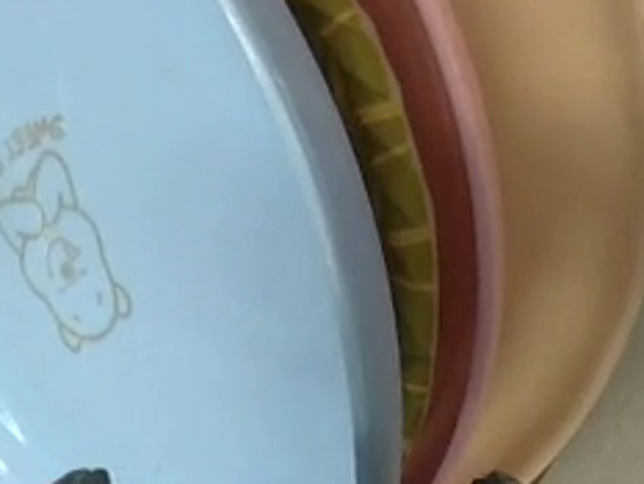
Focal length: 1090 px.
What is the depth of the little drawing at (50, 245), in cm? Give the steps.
Physical size ≈ 4.4 cm
Edge pixels: (9, 138), (89, 344)
Size in the image = sqrt((89 - 9)^2 + (344 - 138)^2) = 221 px
Depth = focal length * physical size / size in the image = 1090 * 4.4 / 221 = 21.7 cm
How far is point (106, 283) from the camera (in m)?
0.212
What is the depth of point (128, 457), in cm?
22.8
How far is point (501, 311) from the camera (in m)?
0.187
